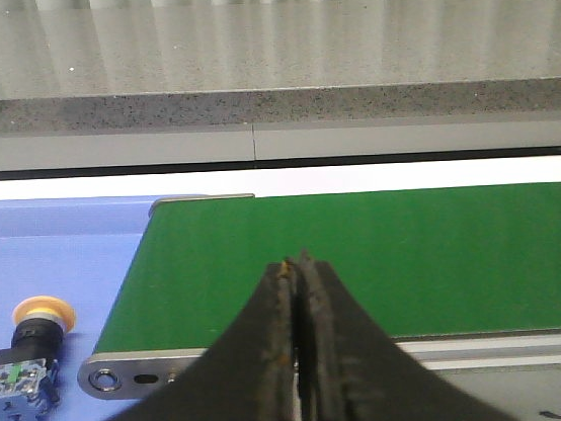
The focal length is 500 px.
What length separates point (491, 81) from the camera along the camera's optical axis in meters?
0.519

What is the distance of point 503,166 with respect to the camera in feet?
1.728

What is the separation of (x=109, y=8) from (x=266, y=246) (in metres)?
0.812

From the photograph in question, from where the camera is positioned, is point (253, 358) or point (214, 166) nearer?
point (253, 358)

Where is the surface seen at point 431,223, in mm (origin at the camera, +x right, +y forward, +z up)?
(103, 336, -9)

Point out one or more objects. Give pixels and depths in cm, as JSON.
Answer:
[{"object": "button", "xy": [25, 355], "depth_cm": 30.3}, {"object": "green belt", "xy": [395, 254], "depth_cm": 30.9}]

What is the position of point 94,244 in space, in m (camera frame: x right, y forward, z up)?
(-0.165, 0.451, -0.030)

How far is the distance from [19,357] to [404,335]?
221 mm

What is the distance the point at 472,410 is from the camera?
6.3 cm

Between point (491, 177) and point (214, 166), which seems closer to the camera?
point (491, 177)

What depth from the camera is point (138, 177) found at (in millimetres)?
560

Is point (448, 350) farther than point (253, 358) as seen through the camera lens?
Yes

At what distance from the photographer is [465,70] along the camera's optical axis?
53.9 centimetres

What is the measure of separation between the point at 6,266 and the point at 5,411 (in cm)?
17.5

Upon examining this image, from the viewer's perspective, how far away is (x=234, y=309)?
0.906ft

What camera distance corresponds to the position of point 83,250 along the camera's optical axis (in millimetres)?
442

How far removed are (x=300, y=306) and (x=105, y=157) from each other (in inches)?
19.75

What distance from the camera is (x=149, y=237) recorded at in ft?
1.119
